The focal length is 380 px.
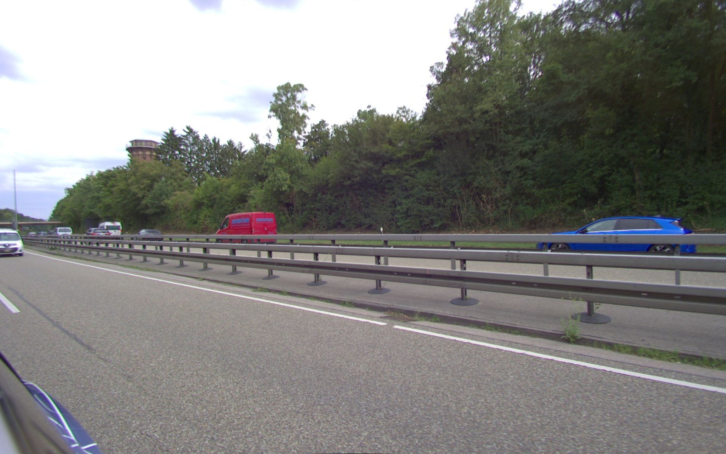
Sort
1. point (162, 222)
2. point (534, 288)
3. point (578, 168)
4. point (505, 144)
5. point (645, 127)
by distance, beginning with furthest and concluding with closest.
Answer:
point (162, 222) > point (505, 144) > point (578, 168) > point (645, 127) > point (534, 288)

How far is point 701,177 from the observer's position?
1766cm

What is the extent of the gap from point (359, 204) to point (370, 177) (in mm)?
2438

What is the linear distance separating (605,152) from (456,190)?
27.5ft

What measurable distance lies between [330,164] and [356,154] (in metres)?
5.81

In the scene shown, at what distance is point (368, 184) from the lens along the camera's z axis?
99.3 feet

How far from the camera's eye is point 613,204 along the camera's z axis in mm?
19940

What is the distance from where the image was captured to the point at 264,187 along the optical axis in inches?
1643

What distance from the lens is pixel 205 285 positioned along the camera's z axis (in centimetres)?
1041

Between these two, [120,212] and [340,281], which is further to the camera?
[120,212]

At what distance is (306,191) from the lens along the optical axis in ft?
113

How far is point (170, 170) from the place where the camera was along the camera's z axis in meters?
67.1

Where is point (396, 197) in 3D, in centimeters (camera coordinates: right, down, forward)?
(293, -208, 2845)

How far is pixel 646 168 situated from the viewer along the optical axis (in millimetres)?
19436

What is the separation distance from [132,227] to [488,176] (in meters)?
75.9

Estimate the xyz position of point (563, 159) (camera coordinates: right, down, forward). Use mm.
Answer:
(11871, -3722, 21774)

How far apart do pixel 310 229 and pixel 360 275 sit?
2803cm

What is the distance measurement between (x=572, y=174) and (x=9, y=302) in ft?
80.7

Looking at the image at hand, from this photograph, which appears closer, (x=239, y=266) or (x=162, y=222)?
(x=239, y=266)

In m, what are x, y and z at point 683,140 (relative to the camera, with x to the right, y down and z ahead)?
(15.28, -3.89, 17.69)

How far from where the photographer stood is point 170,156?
69.8 m

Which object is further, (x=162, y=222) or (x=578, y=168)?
(x=162, y=222)

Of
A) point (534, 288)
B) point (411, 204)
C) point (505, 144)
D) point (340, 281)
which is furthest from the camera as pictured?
point (411, 204)
